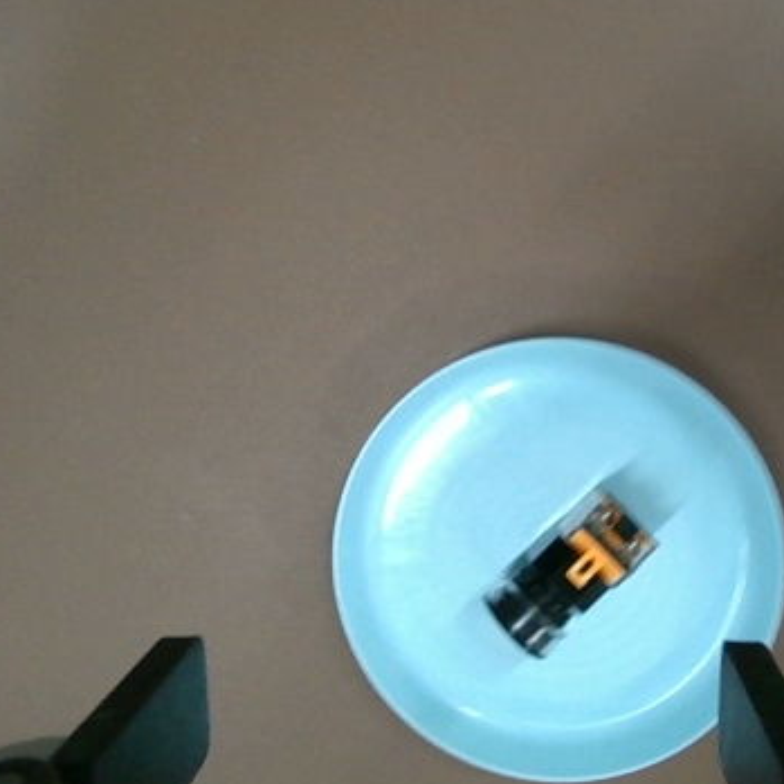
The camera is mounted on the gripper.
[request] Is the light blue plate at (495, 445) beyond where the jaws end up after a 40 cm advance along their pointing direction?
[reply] No
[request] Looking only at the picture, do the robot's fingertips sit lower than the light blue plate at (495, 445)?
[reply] Yes
